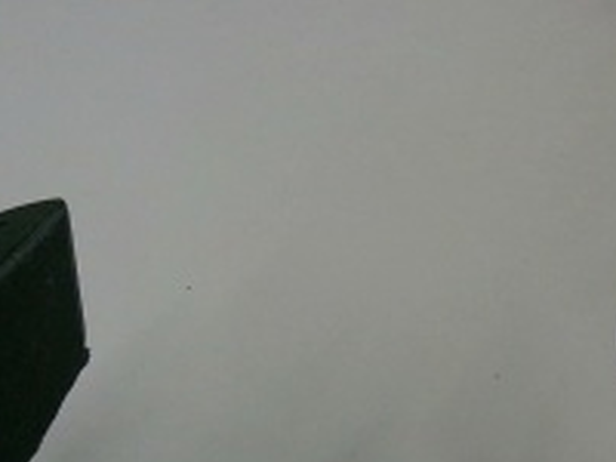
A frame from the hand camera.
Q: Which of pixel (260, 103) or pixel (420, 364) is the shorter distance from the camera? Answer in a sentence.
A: Pixel (420, 364) is closest.
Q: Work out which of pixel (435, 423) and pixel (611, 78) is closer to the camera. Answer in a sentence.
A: I'd say pixel (435, 423).
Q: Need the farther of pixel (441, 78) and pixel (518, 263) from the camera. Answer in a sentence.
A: The farther one is pixel (441, 78).
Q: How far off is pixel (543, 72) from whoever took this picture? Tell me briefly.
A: About 0.271m.
